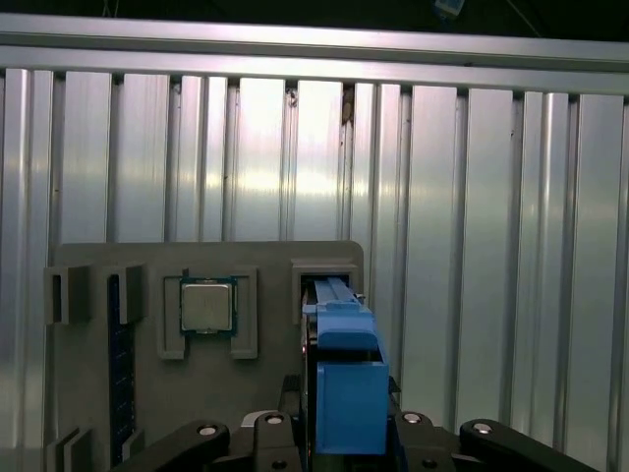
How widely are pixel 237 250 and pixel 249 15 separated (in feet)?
3.419

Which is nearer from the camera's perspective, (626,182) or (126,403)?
(126,403)

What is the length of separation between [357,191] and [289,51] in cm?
11.0

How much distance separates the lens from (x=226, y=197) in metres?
0.272

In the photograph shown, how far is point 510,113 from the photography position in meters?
0.274

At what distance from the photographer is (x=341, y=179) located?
0.273 metres

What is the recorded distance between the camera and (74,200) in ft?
0.878

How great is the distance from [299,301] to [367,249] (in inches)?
2.54

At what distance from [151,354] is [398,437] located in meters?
0.207

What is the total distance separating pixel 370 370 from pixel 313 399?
21 millimetres

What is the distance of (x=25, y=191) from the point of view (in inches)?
10.53

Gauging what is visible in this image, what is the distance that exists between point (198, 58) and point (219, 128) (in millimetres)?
50

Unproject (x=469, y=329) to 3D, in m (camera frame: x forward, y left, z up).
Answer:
(0.275, -0.111, -0.063)

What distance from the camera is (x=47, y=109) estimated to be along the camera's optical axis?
267 mm

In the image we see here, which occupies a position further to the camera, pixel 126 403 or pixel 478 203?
pixel 478 203

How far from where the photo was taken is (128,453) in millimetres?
239

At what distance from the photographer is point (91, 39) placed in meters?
0.266

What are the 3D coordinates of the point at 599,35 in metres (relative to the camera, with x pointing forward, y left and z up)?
(1.125, -0.836, 0.596)

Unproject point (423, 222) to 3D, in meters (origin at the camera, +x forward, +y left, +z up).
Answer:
(0.273, -0.078, 0.012)

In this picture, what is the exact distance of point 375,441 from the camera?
0.111 metres
